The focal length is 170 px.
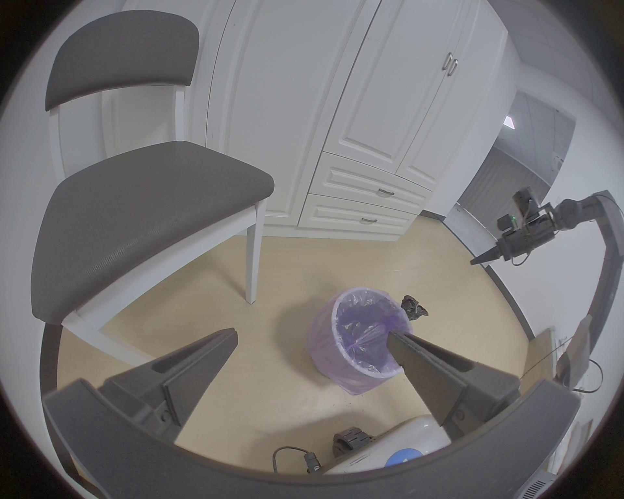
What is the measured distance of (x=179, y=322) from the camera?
419 millimetres

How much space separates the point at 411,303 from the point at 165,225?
29.02 inches

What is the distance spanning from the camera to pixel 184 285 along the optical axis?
0.508m

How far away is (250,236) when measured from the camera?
1.157 feet

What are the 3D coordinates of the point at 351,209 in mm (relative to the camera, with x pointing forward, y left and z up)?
(820, -200, 203)

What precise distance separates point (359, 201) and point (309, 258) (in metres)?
0.369

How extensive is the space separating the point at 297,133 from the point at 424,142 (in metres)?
0.606

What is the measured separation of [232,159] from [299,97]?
33.2cm

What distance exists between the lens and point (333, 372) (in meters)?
0.311

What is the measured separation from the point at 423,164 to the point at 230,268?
1042 mm

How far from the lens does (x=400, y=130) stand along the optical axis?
56.0 centimetres

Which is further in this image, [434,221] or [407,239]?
[434,221]

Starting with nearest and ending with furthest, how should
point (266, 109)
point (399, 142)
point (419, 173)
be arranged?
point (266, 109)
point (399, 142)
point (419, 173)

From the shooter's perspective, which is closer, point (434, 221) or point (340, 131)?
point (340, 131)

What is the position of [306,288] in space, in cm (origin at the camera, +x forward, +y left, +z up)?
(67.4, 2.0, -15.4)

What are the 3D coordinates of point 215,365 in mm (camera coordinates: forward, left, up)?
(68, 49, -59)

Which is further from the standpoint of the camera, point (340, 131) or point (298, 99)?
point (340, 131)

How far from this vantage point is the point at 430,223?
1.868 m

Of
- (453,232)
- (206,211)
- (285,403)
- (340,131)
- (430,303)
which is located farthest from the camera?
(453,232)

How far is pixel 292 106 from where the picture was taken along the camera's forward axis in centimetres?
42.8

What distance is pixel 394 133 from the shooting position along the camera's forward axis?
569 millimetres

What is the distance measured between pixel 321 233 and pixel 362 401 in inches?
30.09

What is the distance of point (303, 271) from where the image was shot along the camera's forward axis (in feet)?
2.400
